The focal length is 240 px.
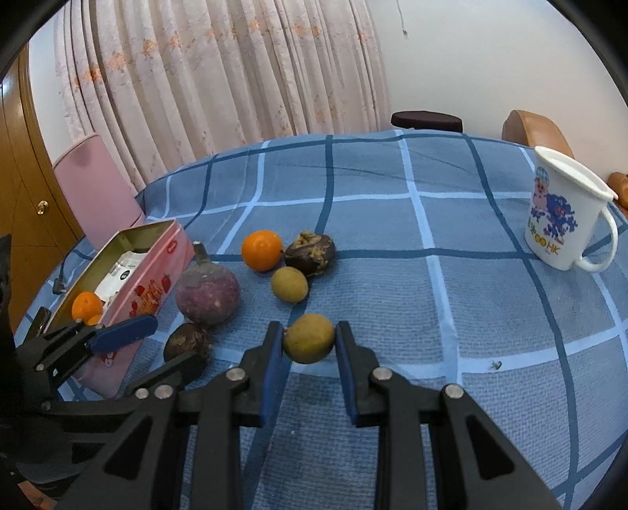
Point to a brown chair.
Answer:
[536,130]

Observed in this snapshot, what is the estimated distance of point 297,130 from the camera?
131.6cm

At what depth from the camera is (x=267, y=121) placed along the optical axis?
1203 millimetres

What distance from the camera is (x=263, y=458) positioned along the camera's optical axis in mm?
101

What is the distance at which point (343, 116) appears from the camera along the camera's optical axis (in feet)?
5.305

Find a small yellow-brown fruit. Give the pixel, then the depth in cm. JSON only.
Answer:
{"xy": [309, 338], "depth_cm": 10.7}

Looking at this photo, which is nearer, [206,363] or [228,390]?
[228,390]

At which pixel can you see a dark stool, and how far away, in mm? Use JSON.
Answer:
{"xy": [426, 120], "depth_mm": 1431}

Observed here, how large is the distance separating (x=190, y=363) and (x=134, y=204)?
0.433m

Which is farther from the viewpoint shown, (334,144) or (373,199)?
(334,144)

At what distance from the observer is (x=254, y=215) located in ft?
0.958

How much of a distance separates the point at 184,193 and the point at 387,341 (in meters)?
0.404

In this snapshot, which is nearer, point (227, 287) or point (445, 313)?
point (445, 313)

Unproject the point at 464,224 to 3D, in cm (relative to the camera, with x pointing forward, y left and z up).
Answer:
(20.3, -15.9, 4.4)

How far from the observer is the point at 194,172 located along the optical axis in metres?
0.376

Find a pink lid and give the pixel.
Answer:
[96, 184]

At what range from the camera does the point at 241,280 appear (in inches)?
8.32

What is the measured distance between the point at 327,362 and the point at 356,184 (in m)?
0.227

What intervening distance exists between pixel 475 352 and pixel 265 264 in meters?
0.173

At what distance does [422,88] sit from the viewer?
1.606 meters

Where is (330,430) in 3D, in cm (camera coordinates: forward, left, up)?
(10.8, -1.3, -8.7)
